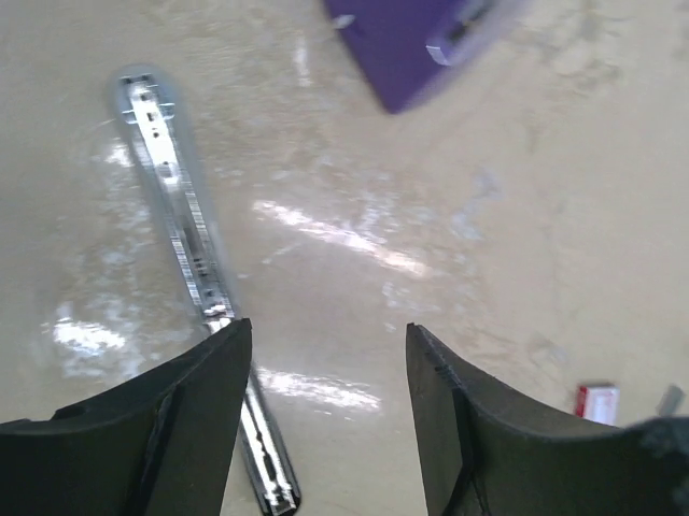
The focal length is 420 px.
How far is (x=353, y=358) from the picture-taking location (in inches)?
11.95

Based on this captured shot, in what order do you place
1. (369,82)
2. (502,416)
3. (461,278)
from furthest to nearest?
(461,278) > (369,82) > (502,416)

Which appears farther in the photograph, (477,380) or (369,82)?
(369,82)

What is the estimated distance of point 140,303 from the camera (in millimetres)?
249

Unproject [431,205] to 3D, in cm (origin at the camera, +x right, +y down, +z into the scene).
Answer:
(5.9, -4.1, 31.3)

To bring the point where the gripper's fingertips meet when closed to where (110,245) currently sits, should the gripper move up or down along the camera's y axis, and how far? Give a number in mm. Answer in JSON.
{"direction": "up", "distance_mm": 34}

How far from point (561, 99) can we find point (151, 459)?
385 millimetres

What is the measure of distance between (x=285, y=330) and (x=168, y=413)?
20.6cm

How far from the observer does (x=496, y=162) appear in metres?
0.330

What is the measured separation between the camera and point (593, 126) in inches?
14.25

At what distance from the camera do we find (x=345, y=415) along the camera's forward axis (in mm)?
306

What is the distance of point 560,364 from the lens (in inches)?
14.88

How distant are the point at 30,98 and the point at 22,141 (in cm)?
2.3

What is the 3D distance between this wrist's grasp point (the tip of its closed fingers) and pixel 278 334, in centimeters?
14.2

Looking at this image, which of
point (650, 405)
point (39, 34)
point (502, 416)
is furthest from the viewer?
point (650, 405)

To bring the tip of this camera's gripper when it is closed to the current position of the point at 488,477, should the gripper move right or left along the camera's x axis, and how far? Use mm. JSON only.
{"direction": "right", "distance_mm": 30}

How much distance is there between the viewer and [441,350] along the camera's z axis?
11.3 cm

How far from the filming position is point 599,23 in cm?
35.2

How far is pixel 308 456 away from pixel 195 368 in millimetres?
233

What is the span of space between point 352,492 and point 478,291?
0.600ft

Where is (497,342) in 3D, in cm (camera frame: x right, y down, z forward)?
(12.2, 6.8, 34.9)

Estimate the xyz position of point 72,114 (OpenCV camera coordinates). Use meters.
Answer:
(-0.153, -0.081, 0.227)

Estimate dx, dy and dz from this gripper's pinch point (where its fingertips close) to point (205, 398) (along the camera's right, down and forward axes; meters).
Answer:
(-0.026, 0.008, -0.050)

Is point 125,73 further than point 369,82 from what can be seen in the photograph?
No

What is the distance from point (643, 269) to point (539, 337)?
0.138 meters

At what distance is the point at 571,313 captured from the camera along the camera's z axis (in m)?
0.376

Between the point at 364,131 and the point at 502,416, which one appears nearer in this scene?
the point at 502,416
